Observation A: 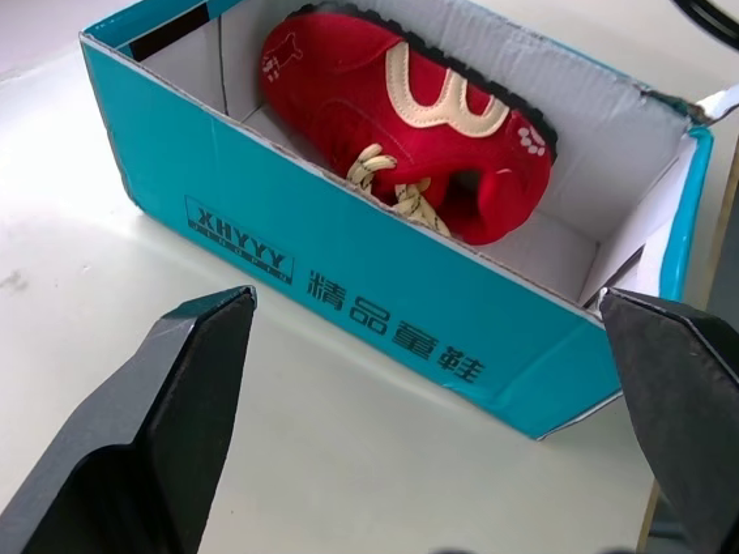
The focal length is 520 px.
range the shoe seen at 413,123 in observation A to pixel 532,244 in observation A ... 3.4in
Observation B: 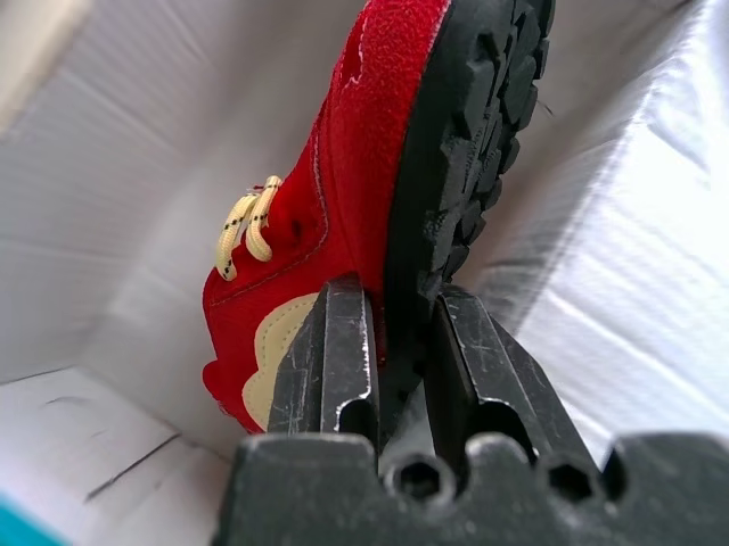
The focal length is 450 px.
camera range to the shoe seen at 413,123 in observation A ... 9.0in
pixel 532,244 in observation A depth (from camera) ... 10.2in
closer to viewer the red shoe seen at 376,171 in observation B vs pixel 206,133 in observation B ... the red shoe seen at 376,171 in observation B
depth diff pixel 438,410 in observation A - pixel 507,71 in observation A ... -1.5in
